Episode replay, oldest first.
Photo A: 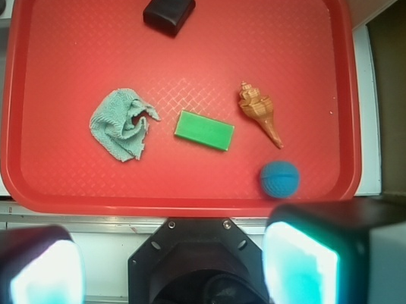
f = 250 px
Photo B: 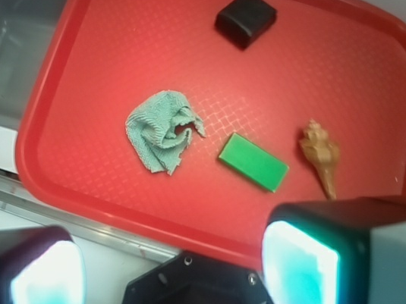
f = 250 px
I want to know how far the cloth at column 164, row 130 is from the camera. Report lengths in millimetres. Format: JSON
{"estimate_mm": 217}
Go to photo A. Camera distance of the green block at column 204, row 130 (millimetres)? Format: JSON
{"estimate_mm": 275}
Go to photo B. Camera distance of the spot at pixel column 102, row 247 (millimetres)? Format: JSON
{"estimate_mm": 234}
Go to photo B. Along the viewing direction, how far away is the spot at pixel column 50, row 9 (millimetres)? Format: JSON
{"estimate_mm": 258}
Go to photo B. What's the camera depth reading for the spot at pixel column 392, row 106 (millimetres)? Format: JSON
{"estimate_mm": 273}
